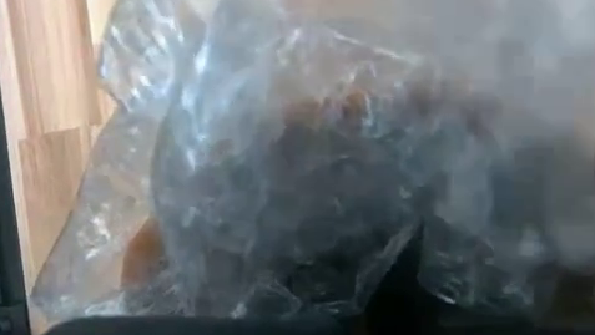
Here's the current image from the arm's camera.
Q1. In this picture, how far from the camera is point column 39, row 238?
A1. About 19.1 centimeters.

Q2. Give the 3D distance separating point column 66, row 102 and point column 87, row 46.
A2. About 2.7 centimeters.

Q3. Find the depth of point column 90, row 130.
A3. About 18.5 centimeters.

